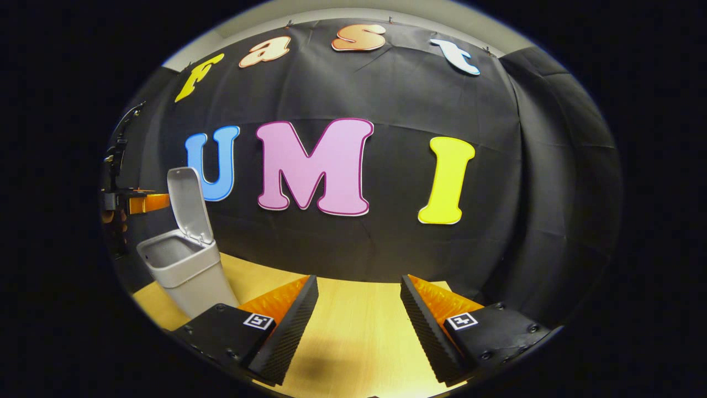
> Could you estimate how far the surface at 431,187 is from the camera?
47.9 centimetres
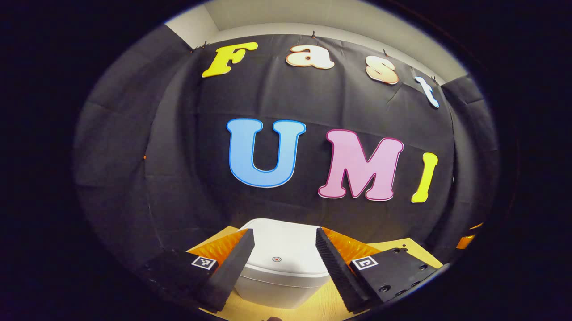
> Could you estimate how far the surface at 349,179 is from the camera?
52.8 centimetres
